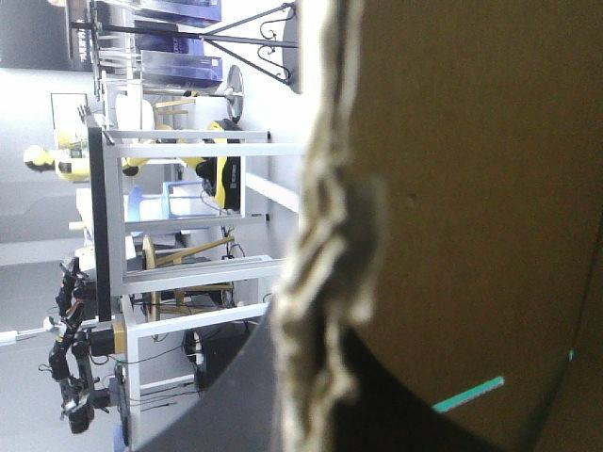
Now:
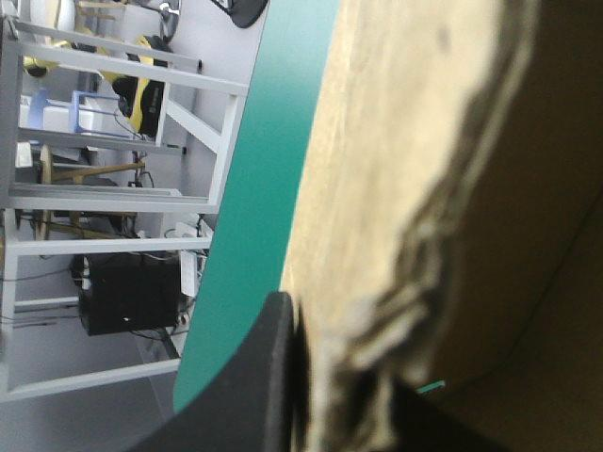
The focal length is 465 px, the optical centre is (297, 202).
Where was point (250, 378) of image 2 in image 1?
on the gripper
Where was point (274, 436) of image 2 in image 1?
on the gripper
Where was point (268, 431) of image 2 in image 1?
on the gripper
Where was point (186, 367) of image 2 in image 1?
hidden
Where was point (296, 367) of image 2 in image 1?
on the gripper
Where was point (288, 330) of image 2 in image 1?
on the gripper
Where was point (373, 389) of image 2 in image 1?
on the gripper
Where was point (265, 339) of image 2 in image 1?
on the gripper
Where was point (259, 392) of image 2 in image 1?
on the gripper
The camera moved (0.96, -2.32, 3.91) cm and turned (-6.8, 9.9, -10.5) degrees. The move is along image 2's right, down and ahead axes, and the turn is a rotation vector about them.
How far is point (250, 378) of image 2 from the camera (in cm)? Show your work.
Match in image 1: it moves with the camera, so can't triangulate
Depth by eye ≈ 7.8 cm
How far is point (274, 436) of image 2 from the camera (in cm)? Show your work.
Match in image 1: it moves with the camera, so can't triangulate
Depth by eye ≈ 6.2 cm
